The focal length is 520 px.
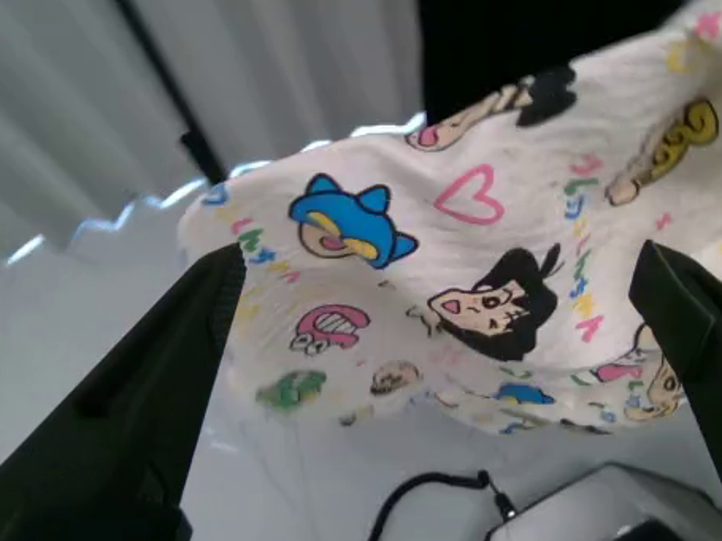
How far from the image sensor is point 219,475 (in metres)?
1.21

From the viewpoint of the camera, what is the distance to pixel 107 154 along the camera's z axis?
1454 millimetres

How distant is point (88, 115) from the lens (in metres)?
1.34

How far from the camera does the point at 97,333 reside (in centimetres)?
147.8

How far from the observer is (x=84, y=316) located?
1.51 metres

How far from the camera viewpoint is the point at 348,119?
65.85 inches

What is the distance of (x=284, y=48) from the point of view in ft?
4.57

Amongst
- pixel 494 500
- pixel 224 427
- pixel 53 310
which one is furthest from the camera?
pixel 53 310

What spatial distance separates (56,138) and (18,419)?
0.73 meters

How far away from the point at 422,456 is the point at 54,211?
1241mm

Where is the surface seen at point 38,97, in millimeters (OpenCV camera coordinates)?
(-768, -413, 1276)

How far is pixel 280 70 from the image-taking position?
1.44m

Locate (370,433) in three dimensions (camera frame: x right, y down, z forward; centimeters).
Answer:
(2.1, 38.0, 119.5)

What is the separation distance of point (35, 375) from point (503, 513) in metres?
1.26

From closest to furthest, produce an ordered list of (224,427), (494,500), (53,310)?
(494,500) < (224,427) < (53,310)

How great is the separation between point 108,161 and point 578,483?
1.43 m

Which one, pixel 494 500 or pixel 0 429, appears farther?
pixel 0 429

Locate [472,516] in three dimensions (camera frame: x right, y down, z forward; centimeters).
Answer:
(23.3, 51.9, 106.7)

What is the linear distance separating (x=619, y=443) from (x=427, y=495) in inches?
16.93

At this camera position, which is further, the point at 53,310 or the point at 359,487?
the point at 53,310

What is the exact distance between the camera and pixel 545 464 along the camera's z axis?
3.574ft

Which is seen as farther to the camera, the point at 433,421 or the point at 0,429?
the point at 0,429

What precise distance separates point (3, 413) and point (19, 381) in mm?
86
